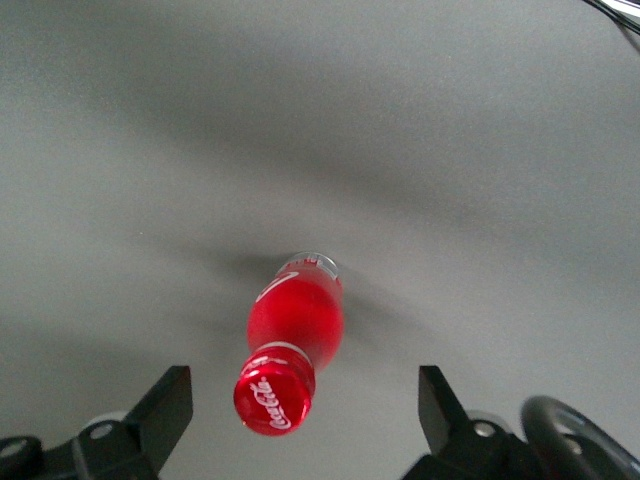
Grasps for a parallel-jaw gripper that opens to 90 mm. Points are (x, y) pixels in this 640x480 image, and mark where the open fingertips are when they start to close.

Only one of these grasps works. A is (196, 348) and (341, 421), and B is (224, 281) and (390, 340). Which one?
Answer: A

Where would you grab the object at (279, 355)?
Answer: [[222, 345], [340, 375]]

